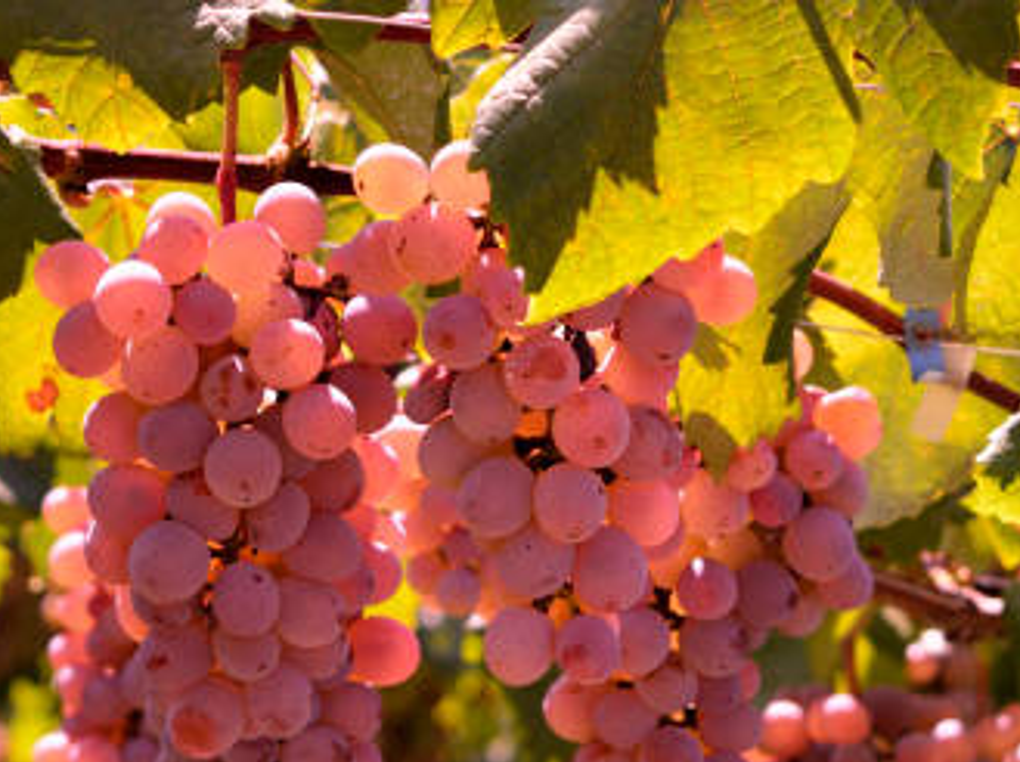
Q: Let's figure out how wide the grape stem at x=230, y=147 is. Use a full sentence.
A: The estimated width of the grape stem at x=230, y=147 is 4 mm.
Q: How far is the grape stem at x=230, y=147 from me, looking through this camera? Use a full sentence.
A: The image puts the grape stem at x=230, y=147 at a depth of 697 mm.
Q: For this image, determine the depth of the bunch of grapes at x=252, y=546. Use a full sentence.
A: The distance between the lens and the bunch of grapes at x=252, y=546 is 700 mm.
